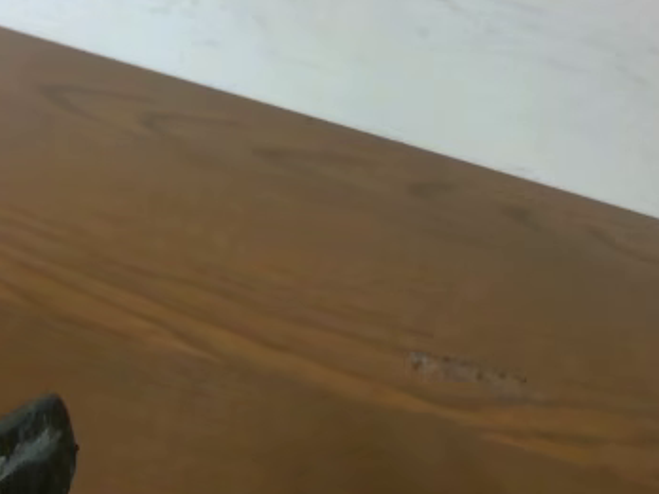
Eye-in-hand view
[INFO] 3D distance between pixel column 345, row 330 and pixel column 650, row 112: 36.2 centimetres.
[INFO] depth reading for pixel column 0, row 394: 28.6 centimetres.
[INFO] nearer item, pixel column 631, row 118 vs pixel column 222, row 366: Pixel column 222, row 366.
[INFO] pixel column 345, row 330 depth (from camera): 36.7 centimetres.
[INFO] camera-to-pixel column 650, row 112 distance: 52.8 centimetres.
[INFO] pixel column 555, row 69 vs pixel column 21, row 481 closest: Pixel column 21, row 481.
